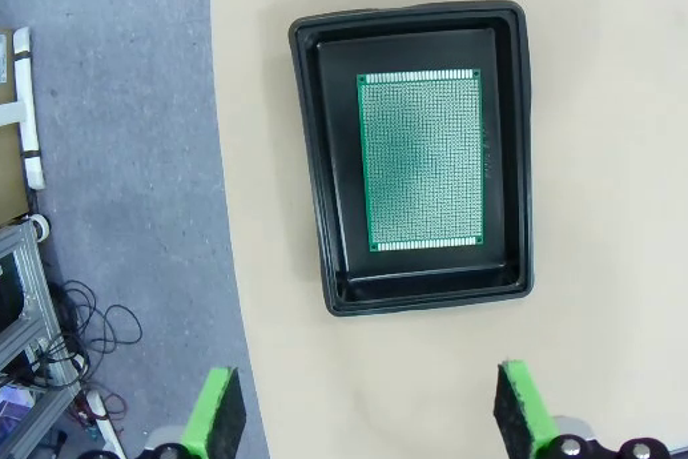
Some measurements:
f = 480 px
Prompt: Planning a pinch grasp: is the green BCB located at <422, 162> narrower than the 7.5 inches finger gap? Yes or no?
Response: Yes.

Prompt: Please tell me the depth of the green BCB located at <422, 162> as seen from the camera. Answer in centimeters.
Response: 31.2 centimeters.

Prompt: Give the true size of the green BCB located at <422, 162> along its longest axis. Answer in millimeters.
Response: 119 millimeters.

